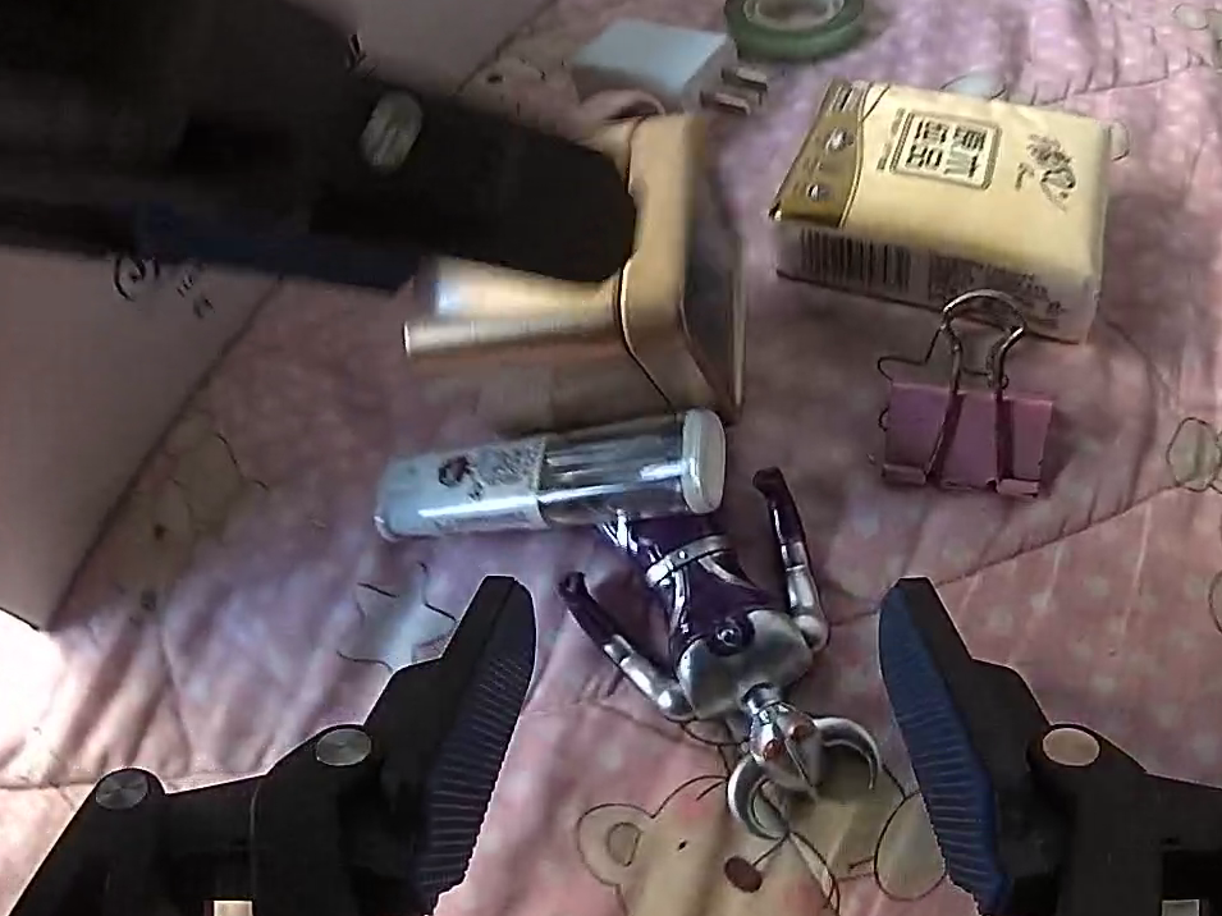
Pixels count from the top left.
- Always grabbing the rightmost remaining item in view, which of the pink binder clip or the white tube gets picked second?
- the white tube
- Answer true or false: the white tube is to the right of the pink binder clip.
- false
